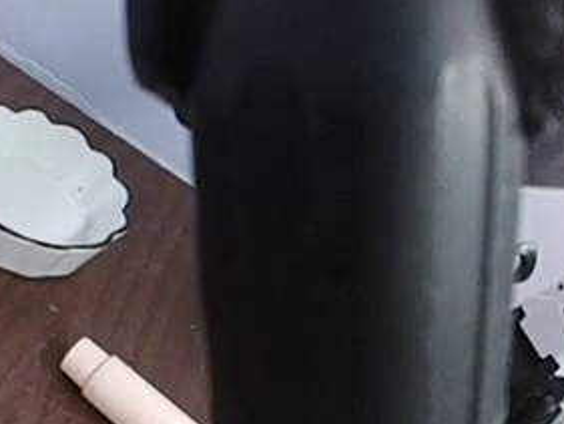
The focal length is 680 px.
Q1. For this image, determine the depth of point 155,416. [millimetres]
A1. 371 millimetres

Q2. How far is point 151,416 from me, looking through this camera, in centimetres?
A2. 37.0 centimetres

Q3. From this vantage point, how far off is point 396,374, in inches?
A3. 1.9 inches

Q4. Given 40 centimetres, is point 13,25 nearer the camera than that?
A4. no

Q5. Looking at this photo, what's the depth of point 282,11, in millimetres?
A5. 43 millimetres

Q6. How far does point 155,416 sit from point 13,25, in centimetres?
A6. 45.7 centimetres

